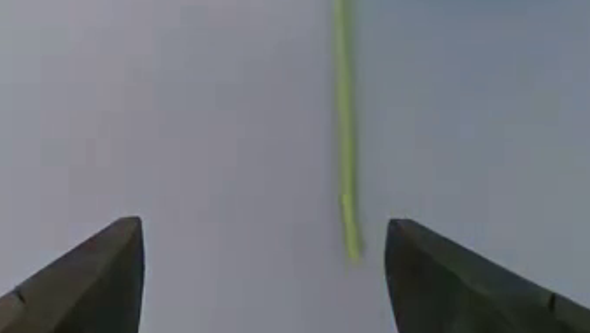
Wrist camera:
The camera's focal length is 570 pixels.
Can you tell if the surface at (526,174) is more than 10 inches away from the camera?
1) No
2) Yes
1
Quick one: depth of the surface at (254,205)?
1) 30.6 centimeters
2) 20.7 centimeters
2
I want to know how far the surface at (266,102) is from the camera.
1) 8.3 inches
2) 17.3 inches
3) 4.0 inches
1
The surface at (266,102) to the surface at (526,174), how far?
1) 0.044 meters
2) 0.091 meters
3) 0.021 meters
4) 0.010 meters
2
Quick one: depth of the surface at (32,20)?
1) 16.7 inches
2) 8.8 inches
2
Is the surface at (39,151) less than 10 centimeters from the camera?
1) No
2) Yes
1
